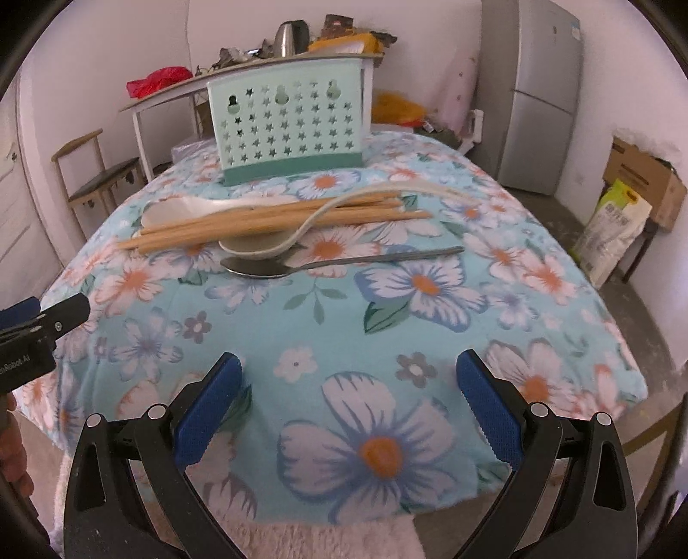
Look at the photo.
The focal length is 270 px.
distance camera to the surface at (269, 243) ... 17.3 centimeters
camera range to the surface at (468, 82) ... 144.8 centimeters
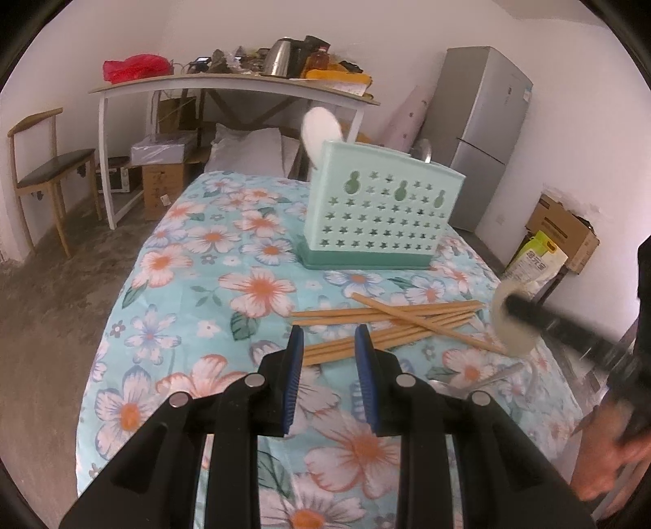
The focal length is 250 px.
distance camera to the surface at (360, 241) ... 27.8 centimeters
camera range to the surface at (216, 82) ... 60.4 centimeters
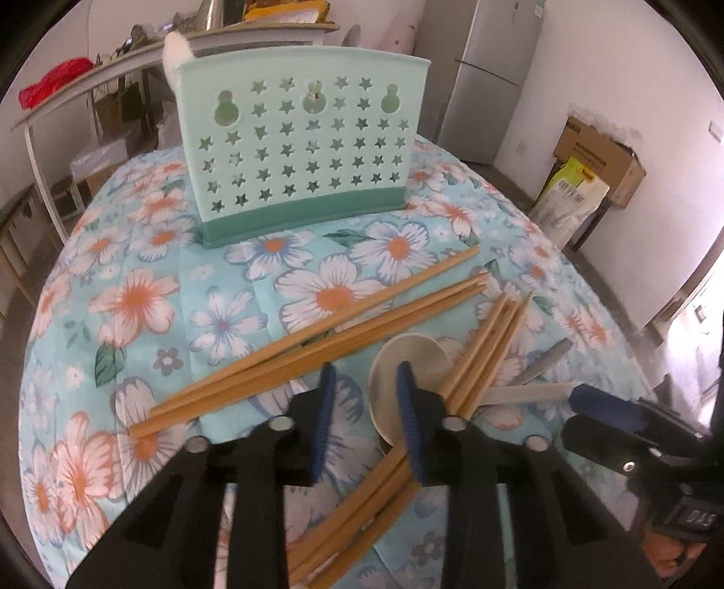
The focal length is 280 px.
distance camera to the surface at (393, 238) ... 19.6 centimeters
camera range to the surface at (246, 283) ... 16.1 centimeters
